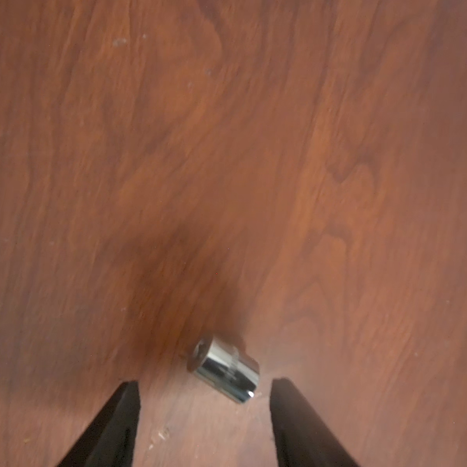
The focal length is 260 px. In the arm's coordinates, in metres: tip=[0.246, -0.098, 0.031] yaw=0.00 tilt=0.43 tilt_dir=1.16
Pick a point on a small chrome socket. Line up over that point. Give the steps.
Small chrome socket: pixel (226, 369)
Spot straight below the gripper: (206, 380)
Offset right in the image ≈ 0.007 m
Offset up in the image ≈ 0.003 m
Image right, in the arm's axes = (cos(yaw), sin(yaw)) = (cos(0.00), sin(0.00)) = (1.000, 0.000)
Image up, in the arm's axes = (-sin(yaw), cos(yaw)) = (0.000, 1.000)
Move = offset right * image right + offset up * image up = 0.007 * (1.000, 0.000) + 0.003 * (0.000, 1.000) = (0.007, 0.003) m
Goal = tip + move = (0.246, -0.098) + (0.007, 0.003) = (0.253, -0.095) m
Distance to move = sqrt(0.007^2 + 0.003^2) = 0.008 m
Lined up before moving (within 0.02 m)? 0.008 < 0.02, so yes
